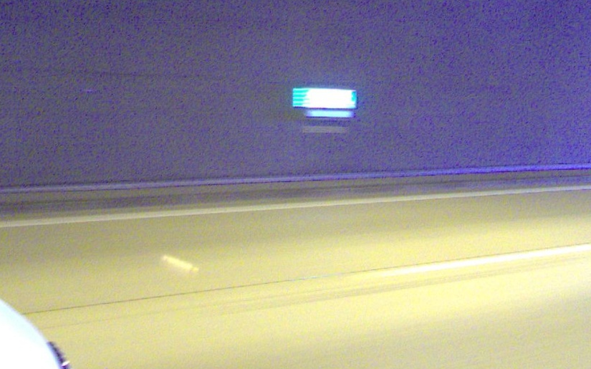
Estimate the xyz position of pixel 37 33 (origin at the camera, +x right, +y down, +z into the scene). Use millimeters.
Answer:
(-3570, -2005, 9552)

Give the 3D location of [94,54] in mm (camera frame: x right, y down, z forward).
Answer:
(-2903, -1814, 10041)

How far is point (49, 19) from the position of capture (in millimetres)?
9634

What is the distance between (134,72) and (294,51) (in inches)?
110

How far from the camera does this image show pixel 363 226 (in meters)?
8.26

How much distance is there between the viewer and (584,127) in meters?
15.7

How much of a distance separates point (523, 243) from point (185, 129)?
546 cm

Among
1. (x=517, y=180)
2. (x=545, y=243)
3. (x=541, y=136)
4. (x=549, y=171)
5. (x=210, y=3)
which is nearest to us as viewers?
(x=545, y=243)

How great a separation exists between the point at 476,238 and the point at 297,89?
16.6 feet

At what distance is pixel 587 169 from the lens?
14.3 metres

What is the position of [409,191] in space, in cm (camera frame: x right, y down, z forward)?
(179, 9, 1116)

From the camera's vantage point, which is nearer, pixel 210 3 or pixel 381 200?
pixel 381 200

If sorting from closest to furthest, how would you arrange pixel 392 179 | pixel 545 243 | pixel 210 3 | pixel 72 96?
1. pixel 545 243
2. pixel 72 96
3. pixel 210 3
4. pixel 392 179

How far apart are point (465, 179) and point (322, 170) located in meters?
2.55

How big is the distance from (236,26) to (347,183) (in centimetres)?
300

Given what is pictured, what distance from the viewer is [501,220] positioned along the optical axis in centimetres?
888

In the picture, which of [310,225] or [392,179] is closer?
[310,225]

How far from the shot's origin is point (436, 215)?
906 cm

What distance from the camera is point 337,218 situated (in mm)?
8743

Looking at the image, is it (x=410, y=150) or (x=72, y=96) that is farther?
(x=410, y=150)

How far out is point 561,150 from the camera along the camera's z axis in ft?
50.4

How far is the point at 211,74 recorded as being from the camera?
1101 cm

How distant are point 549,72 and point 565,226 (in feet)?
23.7
